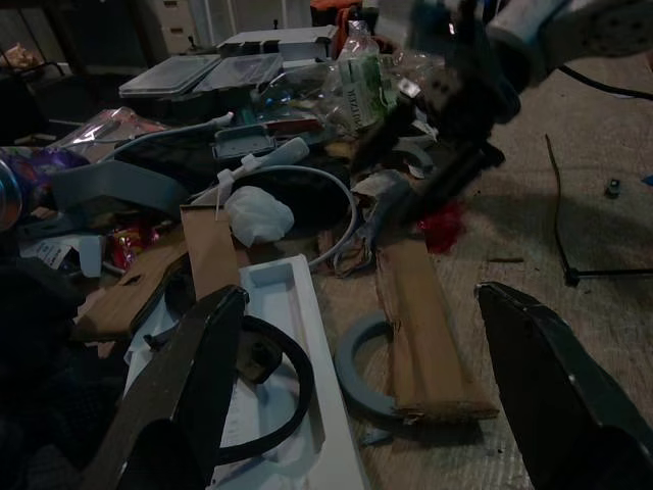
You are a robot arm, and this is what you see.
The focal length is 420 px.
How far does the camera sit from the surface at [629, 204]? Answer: 13 in
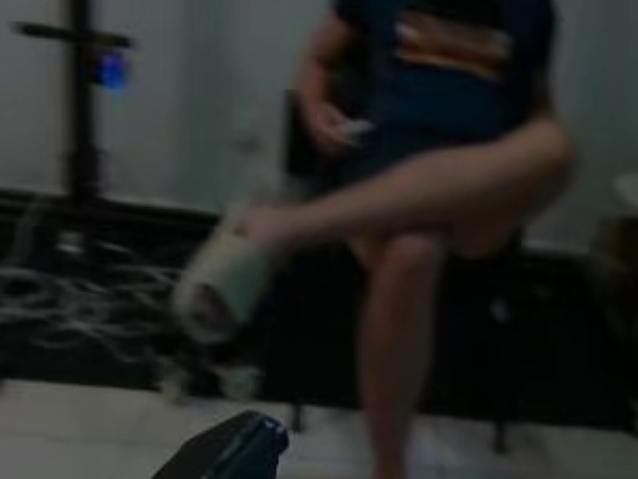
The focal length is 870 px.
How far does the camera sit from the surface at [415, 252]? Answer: 46 in
